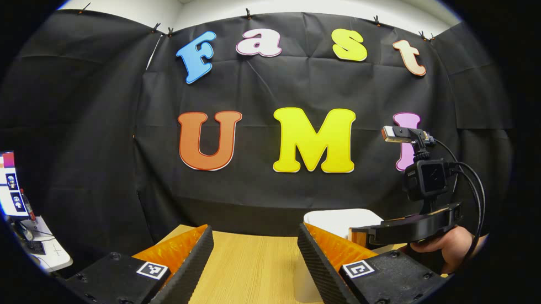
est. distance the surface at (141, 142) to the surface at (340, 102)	920 mm
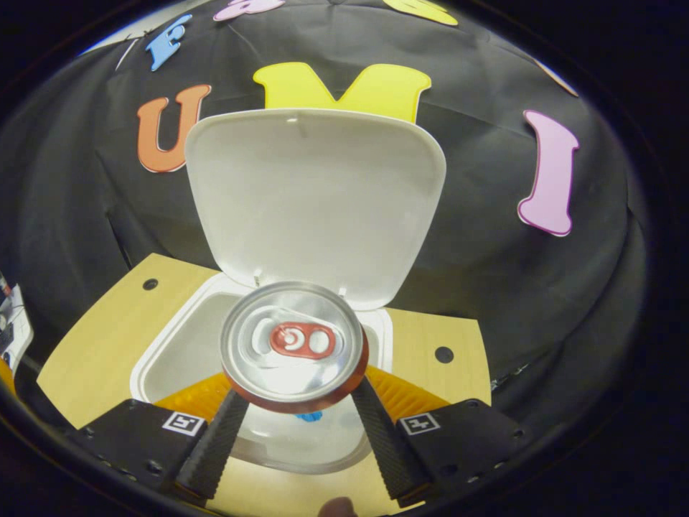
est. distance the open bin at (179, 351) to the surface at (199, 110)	587 mm
